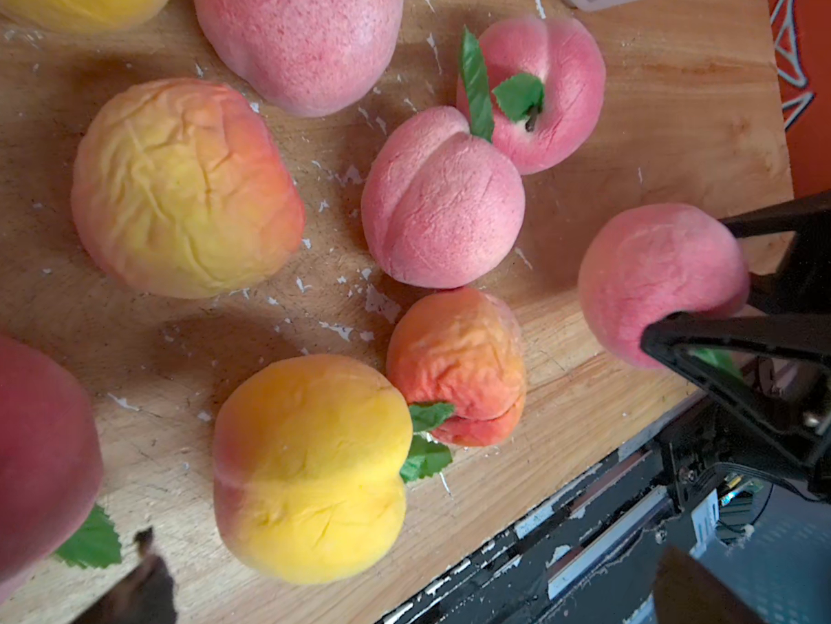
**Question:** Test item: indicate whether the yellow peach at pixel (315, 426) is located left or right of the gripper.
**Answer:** left

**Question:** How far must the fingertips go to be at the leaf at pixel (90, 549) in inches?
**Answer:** 4.6

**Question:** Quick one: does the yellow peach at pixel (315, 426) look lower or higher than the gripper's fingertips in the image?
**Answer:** higher

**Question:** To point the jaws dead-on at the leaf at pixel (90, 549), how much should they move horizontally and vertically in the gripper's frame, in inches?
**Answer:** 3.9 left, then 1.7 down

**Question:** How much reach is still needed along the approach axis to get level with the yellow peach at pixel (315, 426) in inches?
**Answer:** 2.3

